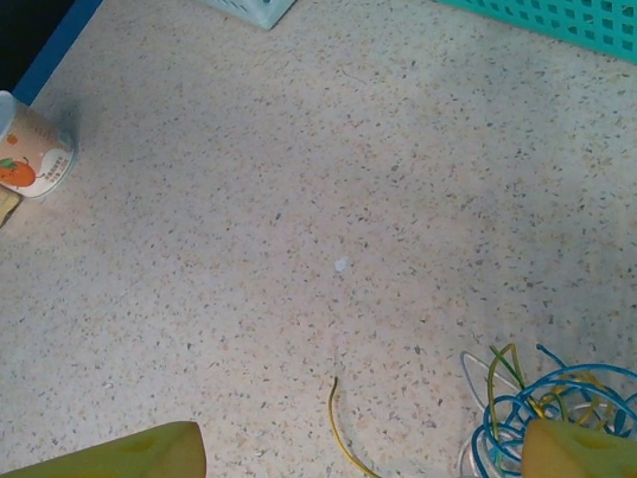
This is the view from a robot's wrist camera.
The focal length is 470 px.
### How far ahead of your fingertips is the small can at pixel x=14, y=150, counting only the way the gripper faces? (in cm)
32.7 cm

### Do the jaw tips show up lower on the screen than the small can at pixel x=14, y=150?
yes

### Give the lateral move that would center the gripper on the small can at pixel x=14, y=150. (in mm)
left by 293 mm

